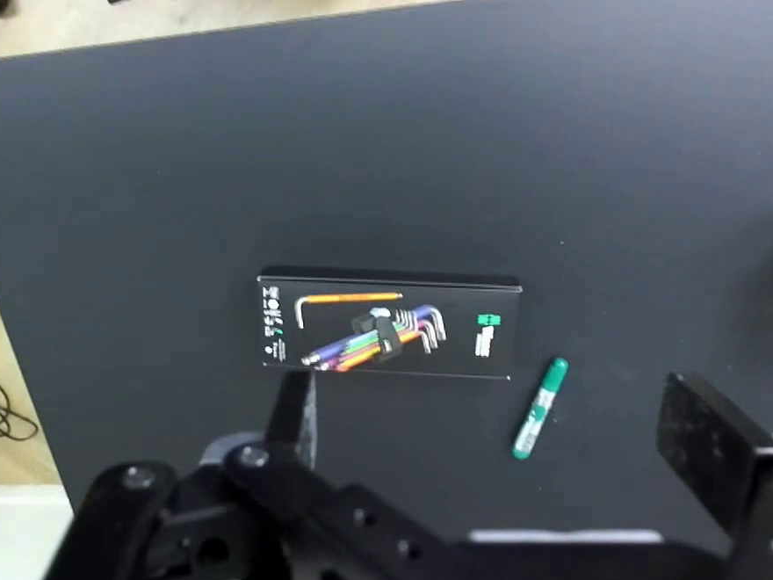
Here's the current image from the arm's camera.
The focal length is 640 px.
<question>How much length does the black box located at x=350, y=319 have?</question>
<answer>9.4 inches</answer>
<question>Let me know whether the black box located at x=350, y=319 exceeds 5.8 inches in width.</question>
<answer>Nope</answer>
<question>Find the distance between the marker located at x=552, y=380 and the camera.</question>
<answer>25.3 inches</answer>
